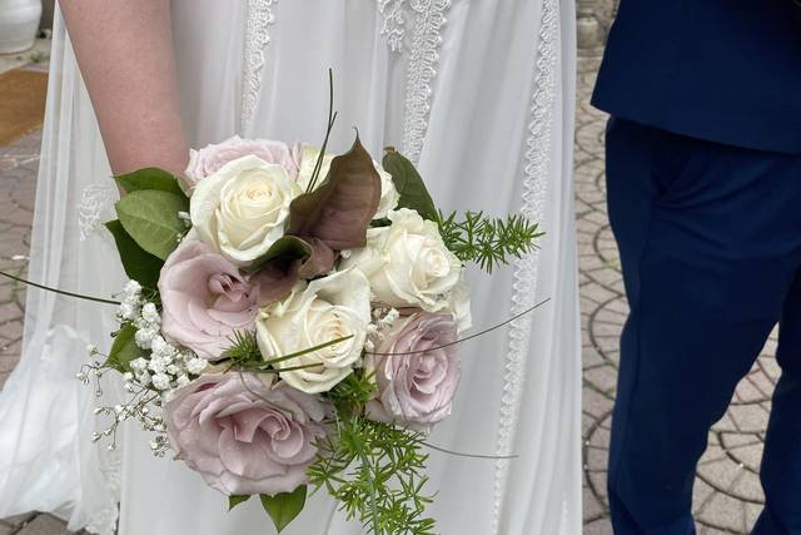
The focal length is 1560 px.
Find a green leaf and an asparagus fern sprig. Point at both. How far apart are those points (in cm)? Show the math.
Green leaf: pixel (409, 184), depth ≈ 92.9 cm
Asparagus fern sprig: pixel (488, 237), depth ≈ 94.3 cm
Difference in the image plane ≈ 5.7 cm
Depth difference = 94.3 - 92.9 = 1.4 cm
Total distance = √(difference in the image plane² + depth difference²) = √(5.7² + 1.4²) = 5.9 cm
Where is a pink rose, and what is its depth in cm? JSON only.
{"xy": [244, 432], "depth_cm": 83.9}
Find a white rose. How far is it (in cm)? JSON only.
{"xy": [408, 263], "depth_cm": 84.9}
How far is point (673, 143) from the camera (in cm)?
118.8
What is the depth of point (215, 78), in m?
1.076
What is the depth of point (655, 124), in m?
1.172
